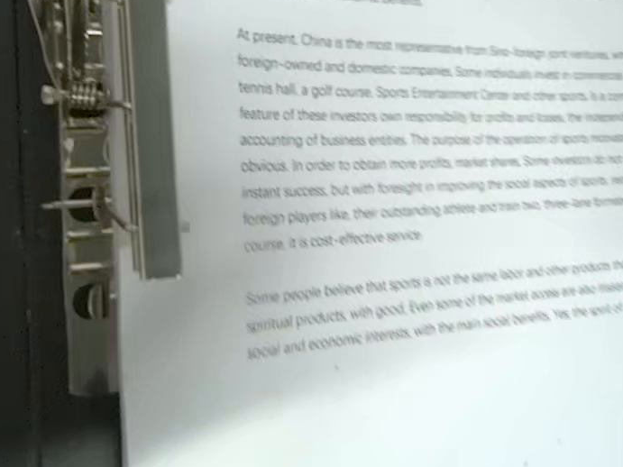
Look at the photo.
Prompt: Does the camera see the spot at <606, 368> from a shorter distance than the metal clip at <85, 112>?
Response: nope

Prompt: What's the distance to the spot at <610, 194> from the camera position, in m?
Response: Around 0.211m.

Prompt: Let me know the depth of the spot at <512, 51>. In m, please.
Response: Approximately 0.199m.

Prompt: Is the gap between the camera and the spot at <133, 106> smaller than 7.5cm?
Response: nope

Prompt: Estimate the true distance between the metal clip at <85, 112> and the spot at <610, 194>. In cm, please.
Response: Close to 16.8cm.

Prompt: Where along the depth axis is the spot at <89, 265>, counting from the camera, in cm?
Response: It's 14.6cm away.

